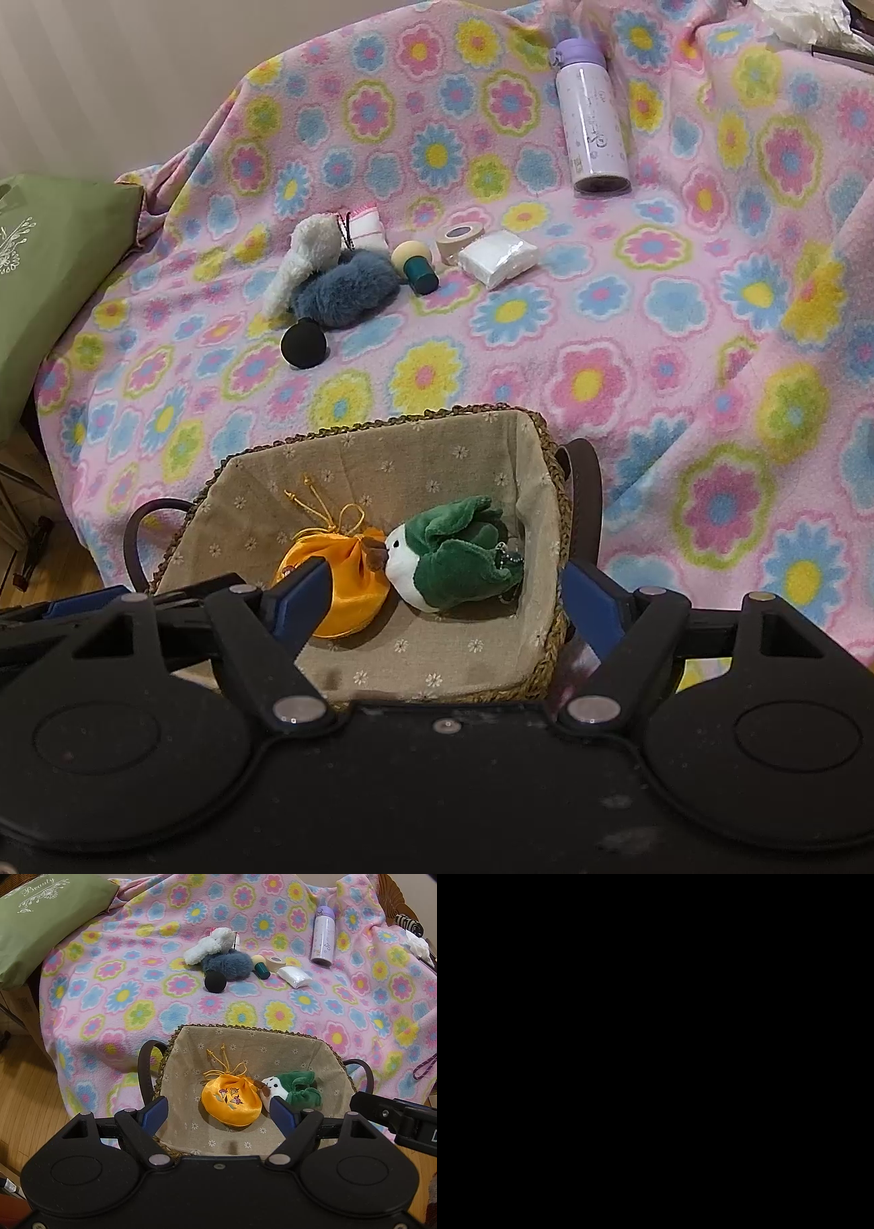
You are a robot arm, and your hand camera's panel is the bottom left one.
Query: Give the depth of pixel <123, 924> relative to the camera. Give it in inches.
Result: 17 inches.
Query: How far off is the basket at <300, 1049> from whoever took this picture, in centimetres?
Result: 29 centimetres.
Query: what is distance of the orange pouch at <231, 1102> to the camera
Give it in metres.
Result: 0.24 metres.
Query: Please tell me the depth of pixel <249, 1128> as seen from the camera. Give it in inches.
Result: 10 inches.
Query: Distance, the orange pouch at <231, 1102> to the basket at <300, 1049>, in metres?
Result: 0.14 metres.
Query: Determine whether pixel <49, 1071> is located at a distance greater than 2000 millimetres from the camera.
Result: No.
